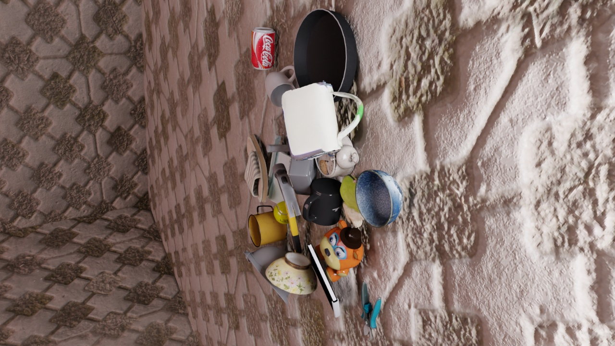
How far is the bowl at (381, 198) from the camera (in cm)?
86.3
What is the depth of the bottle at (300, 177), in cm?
108.0
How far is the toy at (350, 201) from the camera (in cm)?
97.0
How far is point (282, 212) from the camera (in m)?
1.234
